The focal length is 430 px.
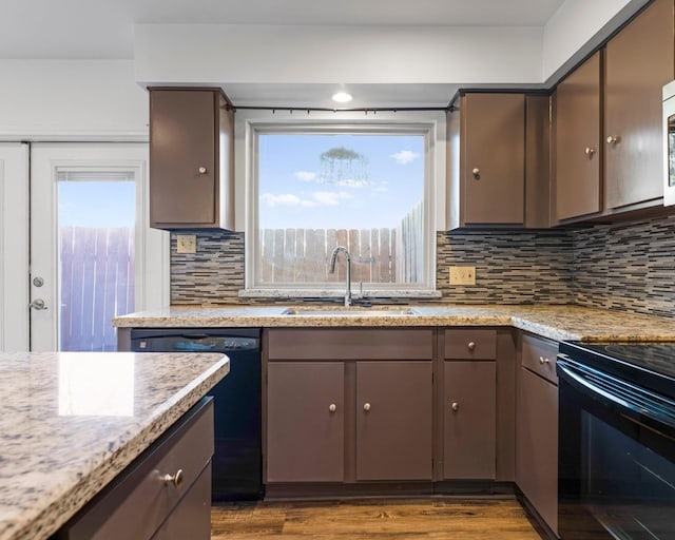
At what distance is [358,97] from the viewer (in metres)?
2.38

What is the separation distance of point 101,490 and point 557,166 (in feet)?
7.51

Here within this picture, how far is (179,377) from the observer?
83cm

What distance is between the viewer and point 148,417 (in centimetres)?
61

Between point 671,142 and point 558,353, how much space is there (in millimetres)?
753

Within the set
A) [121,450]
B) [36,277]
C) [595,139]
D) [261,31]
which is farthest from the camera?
[36,277]

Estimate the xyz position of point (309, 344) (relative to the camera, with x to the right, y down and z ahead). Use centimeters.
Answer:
(-13, 34, 197)

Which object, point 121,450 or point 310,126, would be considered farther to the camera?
point 310,126

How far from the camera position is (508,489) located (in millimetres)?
2025

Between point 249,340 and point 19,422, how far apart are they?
53.9 inches

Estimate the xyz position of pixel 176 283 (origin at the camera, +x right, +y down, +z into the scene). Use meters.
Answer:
(-0.96, 0.08, 2.54)

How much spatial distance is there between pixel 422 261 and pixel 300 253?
2.47 feet

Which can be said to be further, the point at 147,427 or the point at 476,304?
the point at 476,304

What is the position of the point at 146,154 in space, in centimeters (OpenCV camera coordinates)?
(-117, -70, 260)

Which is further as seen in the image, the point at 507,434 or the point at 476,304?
the point at 476,304

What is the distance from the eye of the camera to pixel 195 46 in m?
2.17

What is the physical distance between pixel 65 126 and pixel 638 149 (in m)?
2.91

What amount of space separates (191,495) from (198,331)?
121 cm

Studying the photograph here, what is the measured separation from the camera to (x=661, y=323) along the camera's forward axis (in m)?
1.66

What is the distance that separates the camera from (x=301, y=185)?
2.64 metres

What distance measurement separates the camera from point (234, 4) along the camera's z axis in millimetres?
2002

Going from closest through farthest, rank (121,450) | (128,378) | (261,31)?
1. (121,450)
2. (128,378)
3. (261,31)

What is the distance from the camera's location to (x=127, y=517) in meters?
0.58
